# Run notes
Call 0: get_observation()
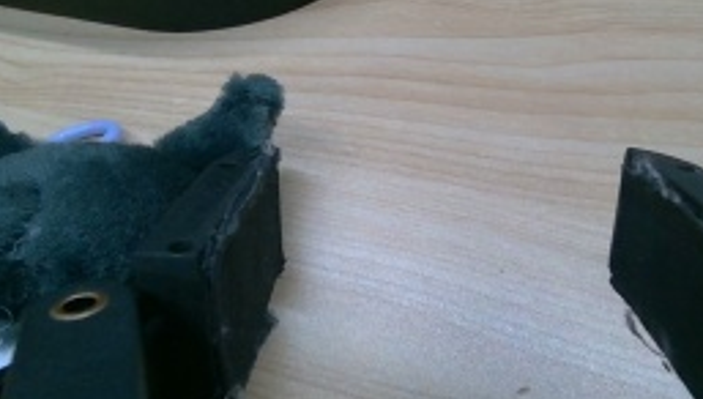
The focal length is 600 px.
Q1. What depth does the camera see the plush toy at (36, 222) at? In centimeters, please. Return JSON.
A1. {"value_cm": 11.8}

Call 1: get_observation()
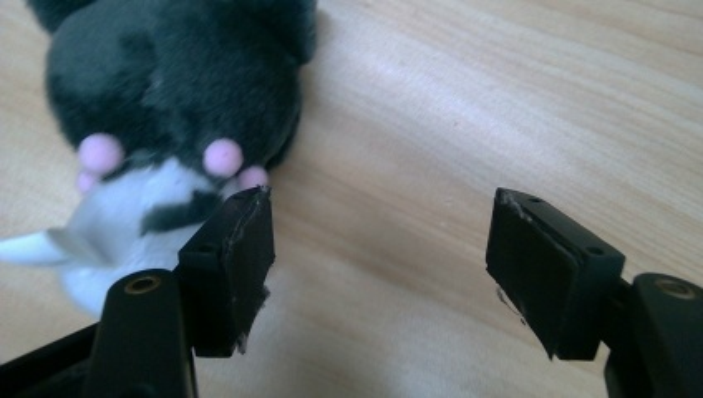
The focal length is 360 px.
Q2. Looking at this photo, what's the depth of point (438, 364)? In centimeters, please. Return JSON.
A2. {"value_cm": 14.3}

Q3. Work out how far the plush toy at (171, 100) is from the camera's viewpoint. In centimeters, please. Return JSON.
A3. {"value_cm": 9.3}

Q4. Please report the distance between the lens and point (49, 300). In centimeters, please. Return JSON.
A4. {"value_cm": 13.7}

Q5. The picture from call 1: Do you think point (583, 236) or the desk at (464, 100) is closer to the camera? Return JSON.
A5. {"value": "point (583, 236)"}

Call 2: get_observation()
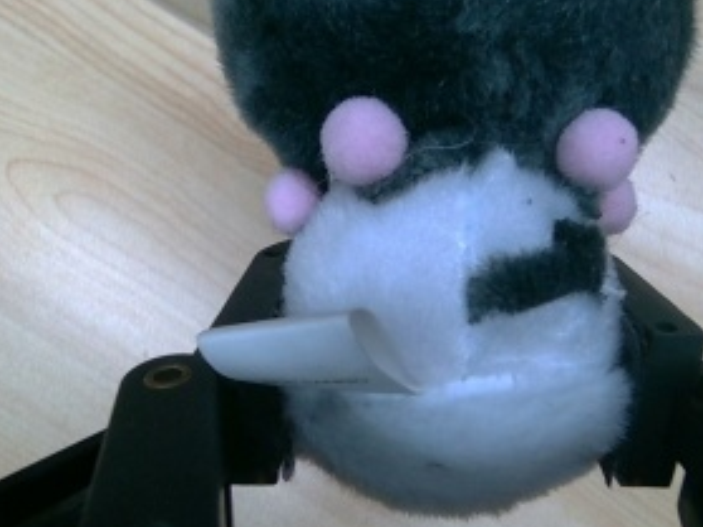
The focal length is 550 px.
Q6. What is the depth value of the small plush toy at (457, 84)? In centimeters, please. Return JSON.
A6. {"value_cm": 5.7}

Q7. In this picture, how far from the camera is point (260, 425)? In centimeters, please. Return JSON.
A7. {"value_cm": 7.9}

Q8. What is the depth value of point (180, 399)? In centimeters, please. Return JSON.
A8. {"value_cm": 6.9}

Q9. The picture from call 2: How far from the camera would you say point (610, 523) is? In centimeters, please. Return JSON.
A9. {"value_cm": 19.0}

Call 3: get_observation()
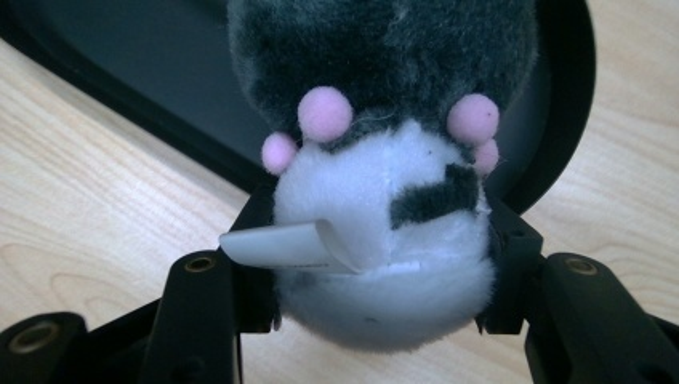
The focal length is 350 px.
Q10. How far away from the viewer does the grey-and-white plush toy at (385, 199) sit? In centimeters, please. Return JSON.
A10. {"value_cm": 5.9}

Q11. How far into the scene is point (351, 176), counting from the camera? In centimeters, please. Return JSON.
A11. {"value_cm": 6.0}

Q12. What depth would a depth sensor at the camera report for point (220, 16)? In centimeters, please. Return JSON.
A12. {"value_cm": 17.1}

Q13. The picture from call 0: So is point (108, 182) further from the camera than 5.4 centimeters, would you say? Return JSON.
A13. {"value": true}

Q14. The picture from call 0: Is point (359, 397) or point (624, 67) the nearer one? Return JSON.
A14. {"value": "point (359, 397)"}

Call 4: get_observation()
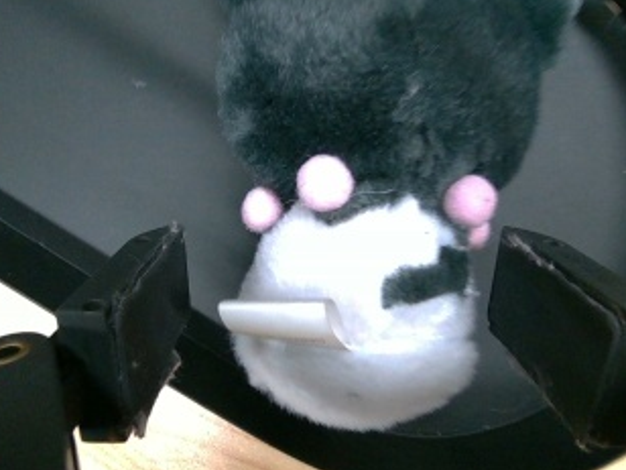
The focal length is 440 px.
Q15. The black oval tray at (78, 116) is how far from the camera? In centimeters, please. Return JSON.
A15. {"value_cm": 13.1}

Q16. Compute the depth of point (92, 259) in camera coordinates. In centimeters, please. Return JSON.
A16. {"value_cm": 13.2}

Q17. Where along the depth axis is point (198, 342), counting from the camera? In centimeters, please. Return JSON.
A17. {"value_cm": 13.2}

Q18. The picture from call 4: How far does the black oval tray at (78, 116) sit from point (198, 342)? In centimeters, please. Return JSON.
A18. {"value_cm": 7.7}

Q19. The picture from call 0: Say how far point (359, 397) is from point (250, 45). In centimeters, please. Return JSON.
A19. {"value_cm": 13.6}

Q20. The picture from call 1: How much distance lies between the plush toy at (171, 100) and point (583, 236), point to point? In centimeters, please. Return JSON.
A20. {"value_cm": 10.1}

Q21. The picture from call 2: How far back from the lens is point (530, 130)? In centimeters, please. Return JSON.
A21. {"value_cm": 5.9}

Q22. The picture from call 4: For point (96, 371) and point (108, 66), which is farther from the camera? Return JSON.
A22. {"value": "point (108, 66)"}

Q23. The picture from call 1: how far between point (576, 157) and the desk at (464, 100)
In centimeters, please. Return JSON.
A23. {"value_cm": 5.3}

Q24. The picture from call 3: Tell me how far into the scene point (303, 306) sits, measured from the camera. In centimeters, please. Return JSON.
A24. {"value_cm": 7.2}

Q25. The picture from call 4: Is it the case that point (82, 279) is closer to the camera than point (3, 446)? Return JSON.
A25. {"value": false}

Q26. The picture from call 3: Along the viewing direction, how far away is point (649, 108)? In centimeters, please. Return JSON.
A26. {"value_cm": 16.9}

